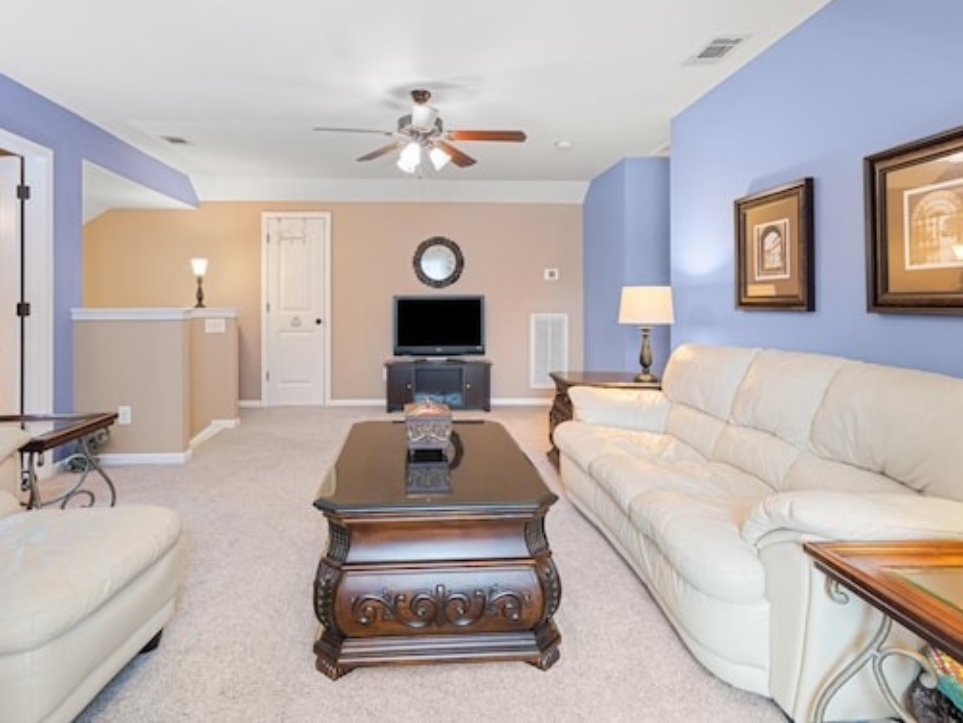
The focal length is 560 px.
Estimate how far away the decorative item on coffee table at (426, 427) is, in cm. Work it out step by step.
Edge pixels: (428, 399), (428, 451)
True size ~ 22.6 cm
Apparent size = 451 - 399 = 52 px
Depth = focal length * true size / apparent size = 560 * 22.6 / 52 = 243.4 cm
